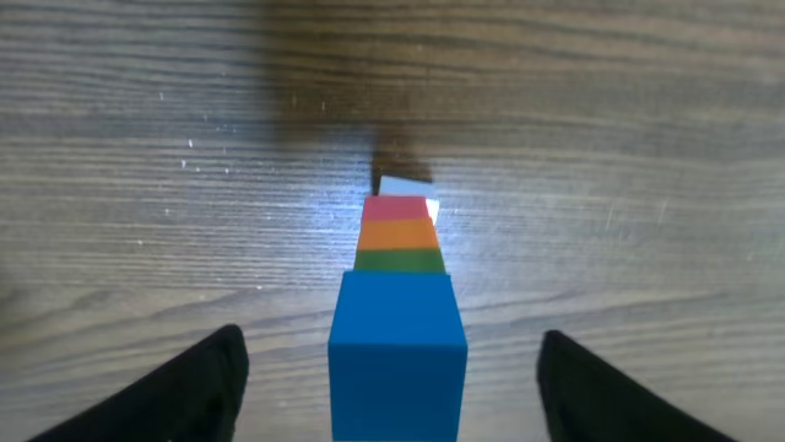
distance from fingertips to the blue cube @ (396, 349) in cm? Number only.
1.4

